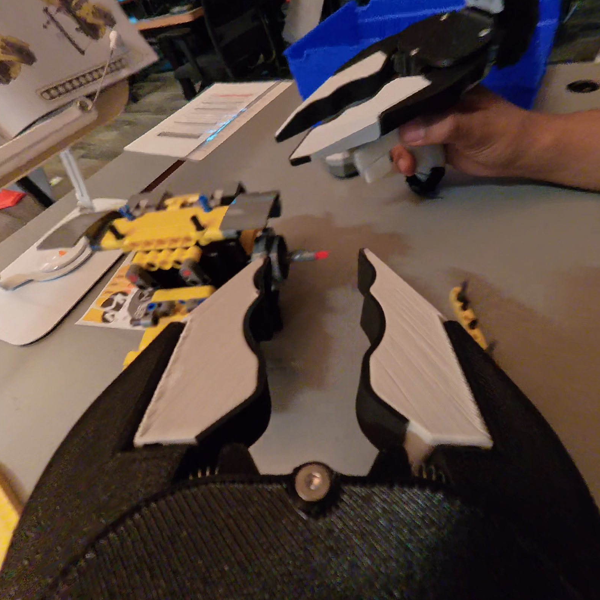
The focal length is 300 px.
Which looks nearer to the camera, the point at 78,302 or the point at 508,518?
the point at 508,518

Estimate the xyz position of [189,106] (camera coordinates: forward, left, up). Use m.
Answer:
(0.651, 0.232, 0.416)

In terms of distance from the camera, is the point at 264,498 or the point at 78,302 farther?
the point at 78,302

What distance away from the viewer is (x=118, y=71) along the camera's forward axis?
1.039ft

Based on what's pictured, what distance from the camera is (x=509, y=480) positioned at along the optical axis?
55 millimetres

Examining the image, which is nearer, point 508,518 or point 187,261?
point 508,518

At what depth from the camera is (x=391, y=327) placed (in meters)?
0.09

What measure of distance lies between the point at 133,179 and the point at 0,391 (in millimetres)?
344

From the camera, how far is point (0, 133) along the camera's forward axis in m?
0.27

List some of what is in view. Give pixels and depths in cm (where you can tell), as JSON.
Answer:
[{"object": "yellow beam", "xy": [466, 311], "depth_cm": 21.6}, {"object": "blue bin", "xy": [404, 21]}, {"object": "grey table", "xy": [505, 280], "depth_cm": 23.3}]

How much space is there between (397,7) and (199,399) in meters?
0.62

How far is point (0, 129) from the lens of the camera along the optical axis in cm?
26.4

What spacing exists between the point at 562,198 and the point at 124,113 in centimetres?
388.8

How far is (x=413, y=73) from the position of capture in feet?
0.68

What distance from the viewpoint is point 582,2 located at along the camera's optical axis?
7.177ft

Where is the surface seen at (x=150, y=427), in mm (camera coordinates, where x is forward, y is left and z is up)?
(68, 31, -27)

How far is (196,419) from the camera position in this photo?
69mm

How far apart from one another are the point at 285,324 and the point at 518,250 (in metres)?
0.21
